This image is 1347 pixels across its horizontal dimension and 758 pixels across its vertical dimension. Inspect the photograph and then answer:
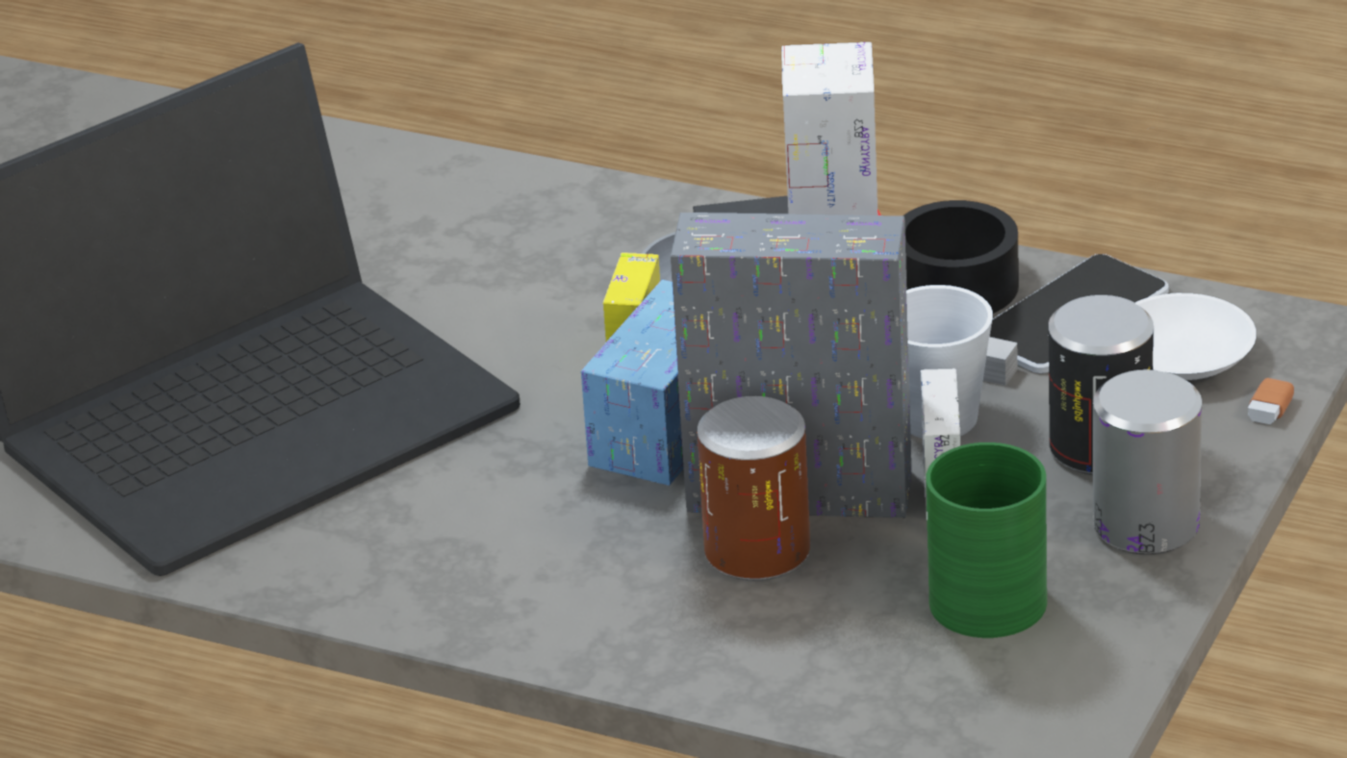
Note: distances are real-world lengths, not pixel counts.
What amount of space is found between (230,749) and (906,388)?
151.4 centimetres

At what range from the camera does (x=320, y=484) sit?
10.389 ft

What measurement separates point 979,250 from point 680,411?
0.393 meters

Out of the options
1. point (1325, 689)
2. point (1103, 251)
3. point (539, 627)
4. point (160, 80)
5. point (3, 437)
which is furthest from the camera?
point (160, 80)

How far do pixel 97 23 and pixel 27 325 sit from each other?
252.7 cm

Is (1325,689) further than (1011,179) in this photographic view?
No

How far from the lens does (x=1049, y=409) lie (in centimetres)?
315.2

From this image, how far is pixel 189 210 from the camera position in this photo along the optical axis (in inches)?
129.43

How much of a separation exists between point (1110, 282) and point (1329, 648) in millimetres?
1234

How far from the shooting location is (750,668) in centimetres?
298.1

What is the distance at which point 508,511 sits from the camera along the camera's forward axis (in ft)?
10.326

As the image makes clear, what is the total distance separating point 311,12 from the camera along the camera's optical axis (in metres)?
5.698

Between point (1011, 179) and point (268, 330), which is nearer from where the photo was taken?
point (268, 330)

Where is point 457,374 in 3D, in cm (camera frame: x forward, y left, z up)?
(327.5, 16.0, 0.3)

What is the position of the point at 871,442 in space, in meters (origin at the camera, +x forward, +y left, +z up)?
(3.082, -0.138, -0.045)

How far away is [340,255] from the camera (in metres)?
3.374

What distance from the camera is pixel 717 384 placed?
306.9 centimetres

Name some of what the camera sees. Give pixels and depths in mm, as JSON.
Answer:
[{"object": "box", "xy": [801, 343], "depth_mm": 3042}, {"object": "can", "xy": [1086, 364], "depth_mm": 3090}]
